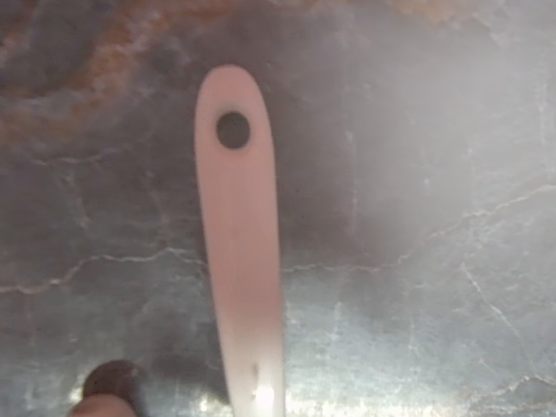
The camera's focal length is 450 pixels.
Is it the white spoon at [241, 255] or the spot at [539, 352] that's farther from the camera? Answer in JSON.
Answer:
{"estimate": "spot at [539, 352]"}
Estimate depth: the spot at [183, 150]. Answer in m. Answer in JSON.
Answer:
{"estimate_m": 0.097}
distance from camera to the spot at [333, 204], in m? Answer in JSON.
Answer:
{"estimate_m": 0.101}
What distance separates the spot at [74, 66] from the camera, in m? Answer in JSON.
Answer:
{"estimate_m": 0.093}
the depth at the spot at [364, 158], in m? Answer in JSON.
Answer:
{"estimate_m": 0.099}
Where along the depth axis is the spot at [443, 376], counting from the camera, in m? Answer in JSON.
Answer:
{"estimate_m": 0.113}
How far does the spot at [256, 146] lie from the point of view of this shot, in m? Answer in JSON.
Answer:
{"estimate_m": 0.091}
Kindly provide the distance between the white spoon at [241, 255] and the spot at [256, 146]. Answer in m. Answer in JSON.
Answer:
{"estimate_m": 0.020}
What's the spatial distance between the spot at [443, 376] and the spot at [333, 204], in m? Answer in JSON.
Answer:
{"estimate_m": 0.055}
